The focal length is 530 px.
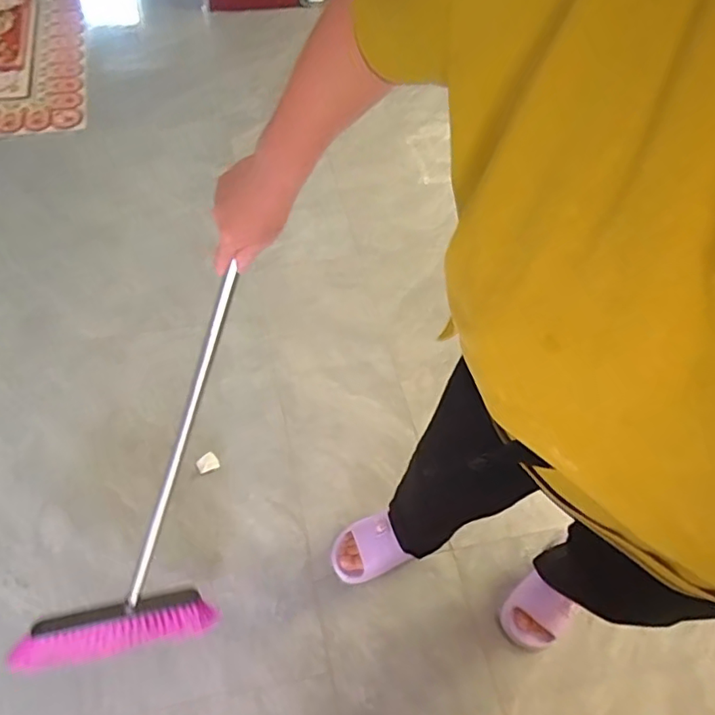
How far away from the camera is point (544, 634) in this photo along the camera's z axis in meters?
1.050

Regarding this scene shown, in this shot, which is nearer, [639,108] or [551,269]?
[639,108]

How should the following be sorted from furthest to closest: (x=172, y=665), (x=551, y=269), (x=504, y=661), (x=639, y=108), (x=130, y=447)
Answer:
(x=130, y=447), (x=504, y=661), (x=172, y=665), (x=551, y=269), (x=639, y=108)

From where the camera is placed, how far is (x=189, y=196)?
146.5 cm

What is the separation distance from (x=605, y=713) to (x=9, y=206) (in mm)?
1737

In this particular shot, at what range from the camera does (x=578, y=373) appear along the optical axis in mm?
271

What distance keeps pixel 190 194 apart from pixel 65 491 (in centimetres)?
86.9

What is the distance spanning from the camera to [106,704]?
2.922ft

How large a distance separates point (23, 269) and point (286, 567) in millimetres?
1001

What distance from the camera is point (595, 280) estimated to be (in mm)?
239

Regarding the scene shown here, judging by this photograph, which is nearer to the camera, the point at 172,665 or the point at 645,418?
the point at 645,418

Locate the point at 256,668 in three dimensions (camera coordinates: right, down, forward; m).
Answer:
(-0.188, 0.565, 0.962)

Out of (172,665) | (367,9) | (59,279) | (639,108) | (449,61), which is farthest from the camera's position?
(59,279)

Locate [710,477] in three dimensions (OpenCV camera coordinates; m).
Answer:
(0.146, 0.050, 0.242)

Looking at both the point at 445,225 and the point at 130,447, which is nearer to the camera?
the point at 130,447

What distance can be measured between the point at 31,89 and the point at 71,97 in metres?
0.163

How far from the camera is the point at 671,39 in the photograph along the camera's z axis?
0.184 m

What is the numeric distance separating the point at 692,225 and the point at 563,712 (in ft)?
3.568

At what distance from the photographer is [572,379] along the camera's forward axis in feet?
0.903

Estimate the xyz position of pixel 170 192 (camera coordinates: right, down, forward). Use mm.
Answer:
(-536, -470, 1434)

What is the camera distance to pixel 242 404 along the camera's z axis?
117.4 centimetres

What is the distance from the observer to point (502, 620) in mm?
1070

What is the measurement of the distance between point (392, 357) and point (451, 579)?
1.633 ft
